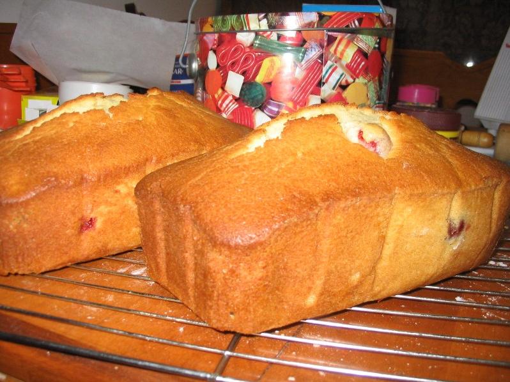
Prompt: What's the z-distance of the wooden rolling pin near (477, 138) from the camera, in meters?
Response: roughly 0.814 meters

